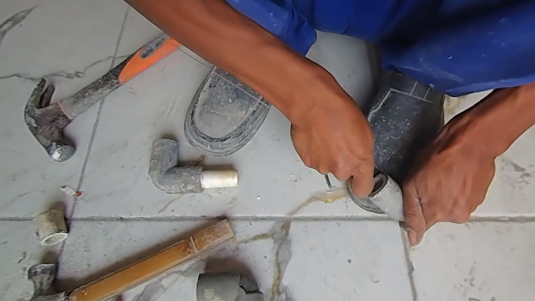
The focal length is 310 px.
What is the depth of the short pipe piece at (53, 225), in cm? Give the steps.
Opposite edges: (47, 210), (55, 244)
Real span ≈ 4.1 cm
Span in pixels = √((55 - 47)² + (244 - 210)²) = 35 px
Distance from the camera = focal length × real span / span in pixels = 310 × 4.1 / 35 = 36.3 cm
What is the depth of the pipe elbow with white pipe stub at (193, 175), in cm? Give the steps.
Opposite edges: (152, 144), (237, 185)
Real span ≈ 11.6 cm
Span in pixels = √((237 - 152)² + (185 - 144)²) = 94 px
Distance from the camera = focal length × real span / span in pixels = 310 × 11.6 / 94 = 38.3 cm
